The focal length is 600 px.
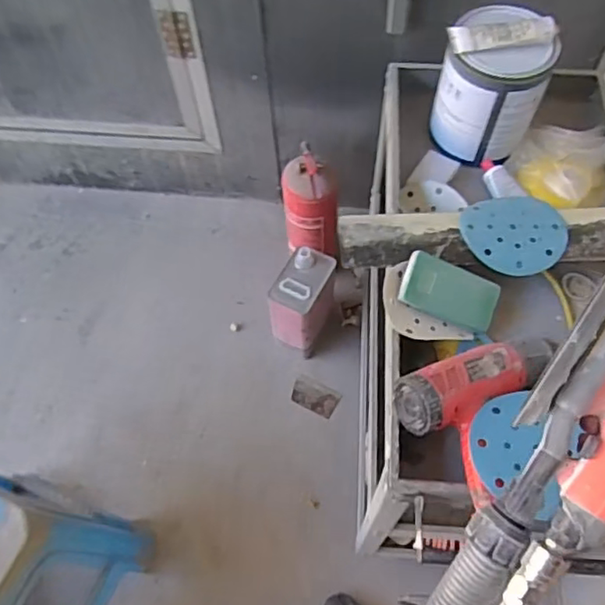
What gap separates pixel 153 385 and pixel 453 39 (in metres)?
1.06

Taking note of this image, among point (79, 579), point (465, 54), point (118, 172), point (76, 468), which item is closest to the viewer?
point (465, 54)

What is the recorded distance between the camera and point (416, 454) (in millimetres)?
757

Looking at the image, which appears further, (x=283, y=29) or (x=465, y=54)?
(x=283, y=29)

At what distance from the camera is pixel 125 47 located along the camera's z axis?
1.32 m

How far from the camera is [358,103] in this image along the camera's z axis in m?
1.36

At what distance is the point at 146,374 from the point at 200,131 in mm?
623

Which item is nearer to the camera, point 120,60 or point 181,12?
point 181,12

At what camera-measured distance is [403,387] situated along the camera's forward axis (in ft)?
2.30

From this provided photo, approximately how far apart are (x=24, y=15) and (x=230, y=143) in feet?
1.69

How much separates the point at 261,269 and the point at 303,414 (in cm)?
40.5

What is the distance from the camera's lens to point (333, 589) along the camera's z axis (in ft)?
4.17

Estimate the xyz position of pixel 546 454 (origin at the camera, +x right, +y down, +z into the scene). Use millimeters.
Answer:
(169, 105, 417)

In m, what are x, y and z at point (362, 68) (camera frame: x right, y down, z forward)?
(0.128, -0.497, 1.280)

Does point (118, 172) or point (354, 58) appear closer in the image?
point (354, 58)

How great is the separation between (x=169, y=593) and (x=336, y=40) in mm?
1204

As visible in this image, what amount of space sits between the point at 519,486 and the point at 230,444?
1070 millimetres

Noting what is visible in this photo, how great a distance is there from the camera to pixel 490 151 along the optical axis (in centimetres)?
93.9

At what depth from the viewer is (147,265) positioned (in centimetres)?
165.1

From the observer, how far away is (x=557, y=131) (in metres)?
0.93

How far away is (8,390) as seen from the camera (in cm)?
147.9

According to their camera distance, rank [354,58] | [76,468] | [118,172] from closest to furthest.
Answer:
[354,58] < [76,468] < [118,172]

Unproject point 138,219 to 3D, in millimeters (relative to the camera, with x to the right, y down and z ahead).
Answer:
(-462, -234, 1699)
